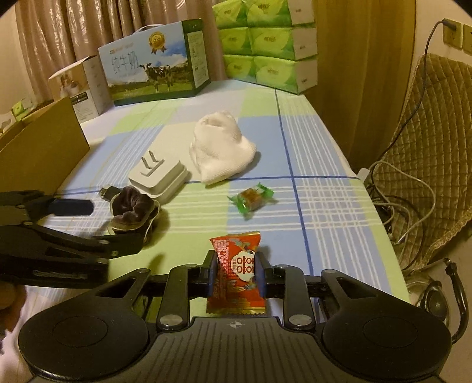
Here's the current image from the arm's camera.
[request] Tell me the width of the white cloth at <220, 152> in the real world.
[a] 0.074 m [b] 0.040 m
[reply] [a]
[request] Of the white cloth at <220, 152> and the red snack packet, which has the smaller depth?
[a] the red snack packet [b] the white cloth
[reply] [a]
